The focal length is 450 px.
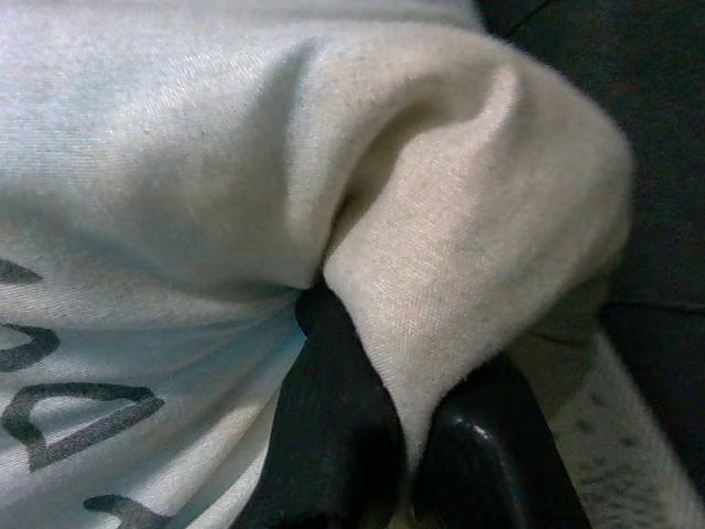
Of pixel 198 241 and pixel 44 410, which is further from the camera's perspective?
pixel 44 410

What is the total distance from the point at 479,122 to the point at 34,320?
7.5 cm

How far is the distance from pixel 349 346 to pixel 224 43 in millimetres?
46

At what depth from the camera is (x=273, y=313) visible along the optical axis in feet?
0.291

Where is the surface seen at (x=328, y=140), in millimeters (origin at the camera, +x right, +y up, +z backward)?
(-4, 16, -61)

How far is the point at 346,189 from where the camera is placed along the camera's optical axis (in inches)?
2.57

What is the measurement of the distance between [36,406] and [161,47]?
70 mm

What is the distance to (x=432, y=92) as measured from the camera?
0.061 m

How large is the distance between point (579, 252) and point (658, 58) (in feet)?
0.769

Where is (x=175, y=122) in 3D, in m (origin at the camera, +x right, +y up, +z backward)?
(-0.023, 0.018, -0.057)

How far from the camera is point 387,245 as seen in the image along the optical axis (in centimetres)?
6.0

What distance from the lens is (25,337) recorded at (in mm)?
80

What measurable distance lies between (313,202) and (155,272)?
27 millimetres

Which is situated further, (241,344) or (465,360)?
(241,344)

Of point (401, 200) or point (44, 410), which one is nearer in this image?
point (401, 200)

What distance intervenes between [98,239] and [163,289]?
0.044 feet

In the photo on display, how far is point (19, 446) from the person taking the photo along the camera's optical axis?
0.086 meters

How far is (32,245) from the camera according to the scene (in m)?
0.065

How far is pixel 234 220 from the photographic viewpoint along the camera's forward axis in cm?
6.3

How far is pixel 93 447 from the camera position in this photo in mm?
86

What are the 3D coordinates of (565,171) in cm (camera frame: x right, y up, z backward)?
(2.8, 1.2, -6.1)
